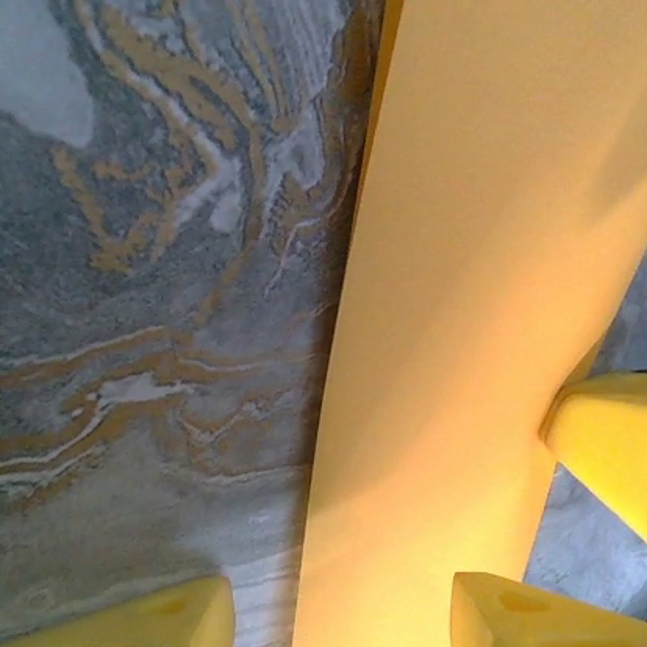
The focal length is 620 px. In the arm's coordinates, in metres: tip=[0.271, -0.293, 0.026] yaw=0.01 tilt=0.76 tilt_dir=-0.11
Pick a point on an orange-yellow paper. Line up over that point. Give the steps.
Orange-yellow paper: pixel (535, 133)
Spot straight below the gripper: (285, 560)
Error right in the image ≈ 0.050 m
Error up in the image ≈ 0.062 m
Image right, in the arm's axes = (cos(yaw), sin(yaw)) = (cos(0.01), sin(0.01)) = (1.000, 0.010)
Image up, in the arm's axes = (-sin(yaw), cos(yaw)) = (-0.010, 1.000)
Move = error right × image right + error up × image up = 0.050 × (1.000, 0.010) + 0.062 × (-0.010, 1.000) = (0.049, 0.062) m
New position = tip + move = (0.271, -0.293) + (0.049, 0.062) = (0.320, -0.231) m
Distance to move = √(0.049² + 0.062²) = 0.079 m
Lined up already (within 0.02 m)? 0.079 ≥ 0.02, so no
